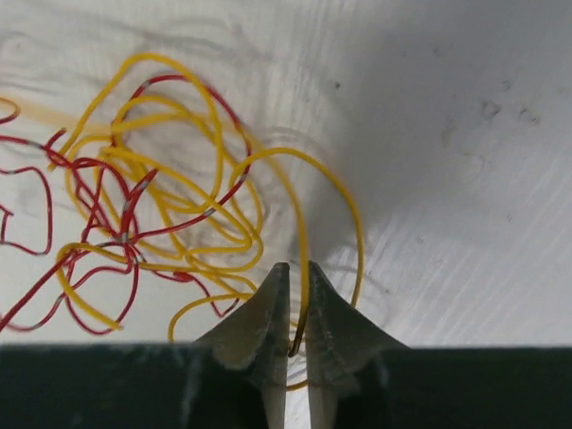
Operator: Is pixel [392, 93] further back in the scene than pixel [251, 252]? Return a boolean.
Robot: False
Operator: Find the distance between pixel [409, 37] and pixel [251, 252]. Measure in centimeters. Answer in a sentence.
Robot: The vector from pixel [409, 37] to pixel [251, 252] has a length of 9.4 cm.
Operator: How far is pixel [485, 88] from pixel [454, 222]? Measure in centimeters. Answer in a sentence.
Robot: A string stretched from pixel [485, 88] to pixel [454, 222] would measure 4.3 cm.
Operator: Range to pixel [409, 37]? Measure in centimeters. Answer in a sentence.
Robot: The camera's distance to pixel [409, 37] comes out to 9.9 cm.
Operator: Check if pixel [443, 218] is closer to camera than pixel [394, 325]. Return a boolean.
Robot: True
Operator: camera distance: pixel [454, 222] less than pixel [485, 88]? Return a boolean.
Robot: False
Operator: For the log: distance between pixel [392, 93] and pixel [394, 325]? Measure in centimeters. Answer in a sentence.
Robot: Measured in 3D, the distance from pixel [392, 93] to pixel [394, 325] is 9.5 cm.
